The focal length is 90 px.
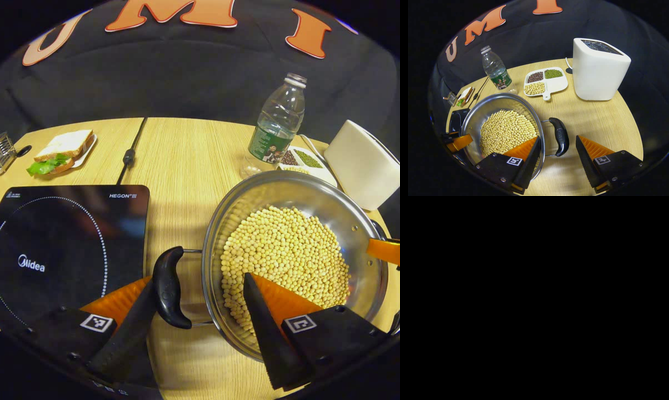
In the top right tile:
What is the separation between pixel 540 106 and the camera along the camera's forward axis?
0.218m

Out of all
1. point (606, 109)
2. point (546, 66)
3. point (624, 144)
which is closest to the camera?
point (624, 144)

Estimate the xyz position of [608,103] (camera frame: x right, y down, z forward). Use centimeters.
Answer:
(16.6, 1.0, 16.9)

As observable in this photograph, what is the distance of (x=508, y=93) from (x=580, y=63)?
0.533ft

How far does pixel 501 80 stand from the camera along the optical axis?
221 mm

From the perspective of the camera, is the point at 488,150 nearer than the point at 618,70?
No

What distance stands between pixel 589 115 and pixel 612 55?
0.469 feet

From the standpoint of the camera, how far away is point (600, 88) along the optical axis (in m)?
0.154

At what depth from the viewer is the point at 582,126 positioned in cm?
15.5

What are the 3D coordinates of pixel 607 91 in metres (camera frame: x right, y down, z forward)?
(0.145, -0.020, 0.153)

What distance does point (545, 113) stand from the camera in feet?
0.660

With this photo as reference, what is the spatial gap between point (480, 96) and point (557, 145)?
15.65 inches

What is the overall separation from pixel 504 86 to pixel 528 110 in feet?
0.384

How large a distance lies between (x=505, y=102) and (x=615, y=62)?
0.809 feet

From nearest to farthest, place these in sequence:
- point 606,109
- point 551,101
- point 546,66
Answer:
point 606,109 → point 551,101 → point 546,66

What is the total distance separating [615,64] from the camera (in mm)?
102

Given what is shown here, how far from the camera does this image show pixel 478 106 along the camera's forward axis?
0.691 ft

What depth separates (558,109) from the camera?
19.8cm

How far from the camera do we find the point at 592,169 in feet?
0.143

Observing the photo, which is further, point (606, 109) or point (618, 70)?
point (606, 109)

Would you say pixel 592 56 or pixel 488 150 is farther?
pixel 488 150

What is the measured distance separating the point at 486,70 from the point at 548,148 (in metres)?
0.247

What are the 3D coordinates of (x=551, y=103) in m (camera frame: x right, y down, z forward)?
(0.030, 0.014, 0.216)
